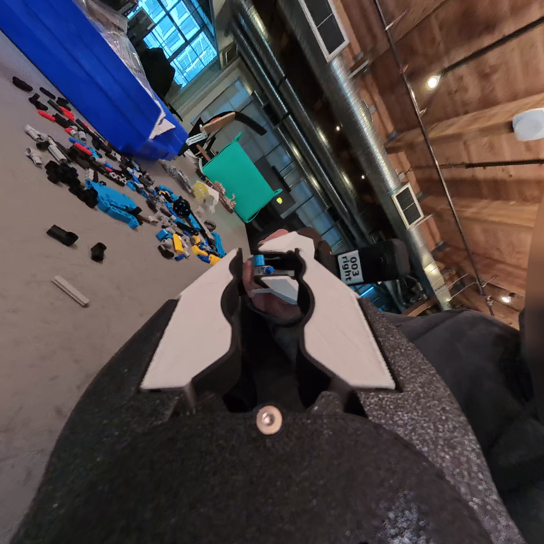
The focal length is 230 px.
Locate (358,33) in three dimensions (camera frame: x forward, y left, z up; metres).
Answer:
(3.142, -1.192, 3.286)

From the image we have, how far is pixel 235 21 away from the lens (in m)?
4.686

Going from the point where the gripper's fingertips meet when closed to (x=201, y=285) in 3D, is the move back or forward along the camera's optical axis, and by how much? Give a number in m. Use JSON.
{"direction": "back", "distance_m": 0.052}

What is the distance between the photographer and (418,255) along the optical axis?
4.217 meters

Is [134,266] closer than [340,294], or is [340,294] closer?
[340,294]

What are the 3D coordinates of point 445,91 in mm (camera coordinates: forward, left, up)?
(2755, -2095, 2180)

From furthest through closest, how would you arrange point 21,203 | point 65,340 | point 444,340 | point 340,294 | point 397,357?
point 444,340 > point 21,203 > point 65,340 > point 340,294 > point 397,357

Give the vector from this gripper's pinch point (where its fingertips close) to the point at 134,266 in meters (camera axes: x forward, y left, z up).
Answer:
(0.068, 0.133, -0.009)

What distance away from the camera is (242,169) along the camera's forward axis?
1329 millimetres

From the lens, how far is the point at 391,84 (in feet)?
10.636

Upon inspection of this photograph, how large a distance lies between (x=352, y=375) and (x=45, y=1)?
552 millimetres

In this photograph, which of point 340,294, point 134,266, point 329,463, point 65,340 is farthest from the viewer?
point 134,266

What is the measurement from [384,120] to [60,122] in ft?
15.336

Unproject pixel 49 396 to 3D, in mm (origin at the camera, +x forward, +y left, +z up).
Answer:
(106, 103, -57)

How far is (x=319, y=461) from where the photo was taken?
0.148 feet

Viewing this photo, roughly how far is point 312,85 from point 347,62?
3.903 ft

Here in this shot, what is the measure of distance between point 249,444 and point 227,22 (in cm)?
717.2

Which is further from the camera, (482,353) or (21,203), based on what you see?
(482,353)

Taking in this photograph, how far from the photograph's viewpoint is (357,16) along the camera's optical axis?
117.43 inches

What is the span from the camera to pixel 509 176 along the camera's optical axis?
2767 mm

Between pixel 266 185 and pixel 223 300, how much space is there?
138.4cm

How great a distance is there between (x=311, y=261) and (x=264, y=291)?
106 millimetres

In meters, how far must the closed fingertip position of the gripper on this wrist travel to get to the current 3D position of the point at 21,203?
0.180

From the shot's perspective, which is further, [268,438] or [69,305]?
[69,305]

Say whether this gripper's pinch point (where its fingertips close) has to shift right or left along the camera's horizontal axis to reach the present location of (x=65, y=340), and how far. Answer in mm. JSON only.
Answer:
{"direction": "left", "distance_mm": 114}

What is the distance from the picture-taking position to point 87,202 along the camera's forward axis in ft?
0.720

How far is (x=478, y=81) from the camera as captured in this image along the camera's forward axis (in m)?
2.409
